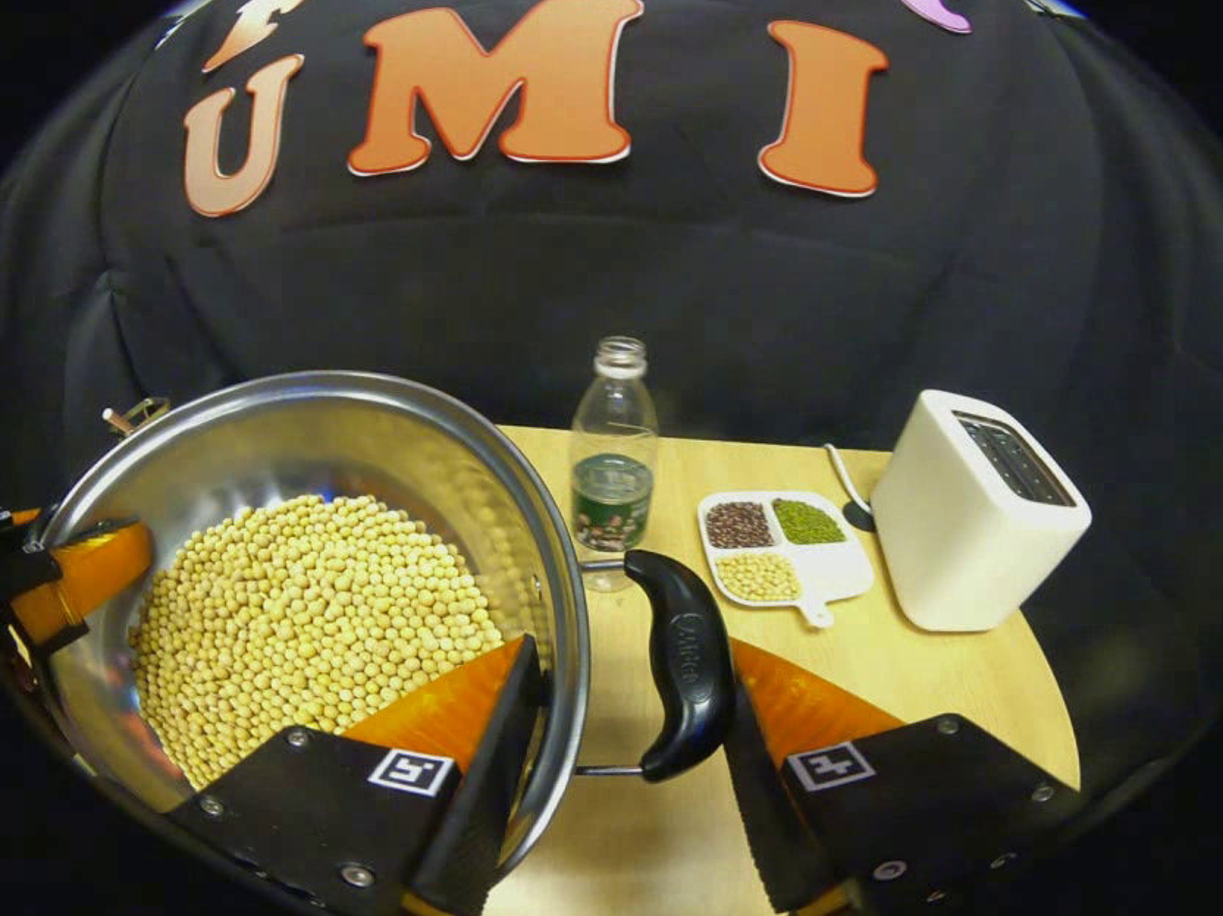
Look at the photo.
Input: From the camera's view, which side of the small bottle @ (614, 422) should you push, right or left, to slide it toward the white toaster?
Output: left
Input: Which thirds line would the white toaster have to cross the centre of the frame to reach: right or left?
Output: left
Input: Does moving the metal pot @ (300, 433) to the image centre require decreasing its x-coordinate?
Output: no
